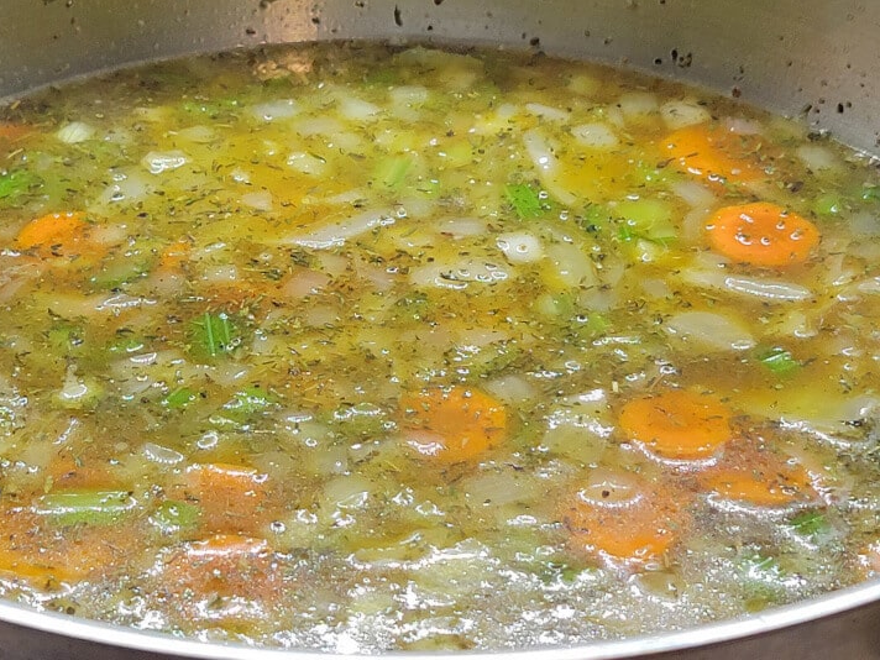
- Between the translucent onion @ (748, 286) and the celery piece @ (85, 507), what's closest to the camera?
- The celery piece.
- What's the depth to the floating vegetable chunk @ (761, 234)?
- About 17.8in.
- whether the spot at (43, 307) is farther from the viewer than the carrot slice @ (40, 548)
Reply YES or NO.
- YES.
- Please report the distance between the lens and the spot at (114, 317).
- About 16.6in.
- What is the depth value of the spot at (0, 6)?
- About 19.7in.
